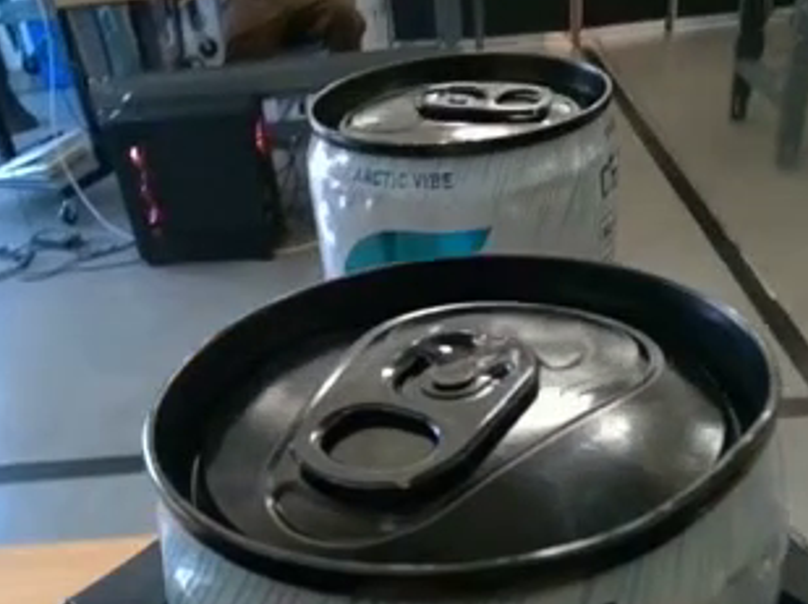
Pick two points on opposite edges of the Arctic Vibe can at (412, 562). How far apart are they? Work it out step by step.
Physical size ≈ 5.5 cm
Opposite edges: (163, 562), (783, 562)
Size in pixels = 783 - 163 = 620 px
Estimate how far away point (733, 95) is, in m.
3.536
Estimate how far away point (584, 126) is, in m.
0.142
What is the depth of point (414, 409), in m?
0.080
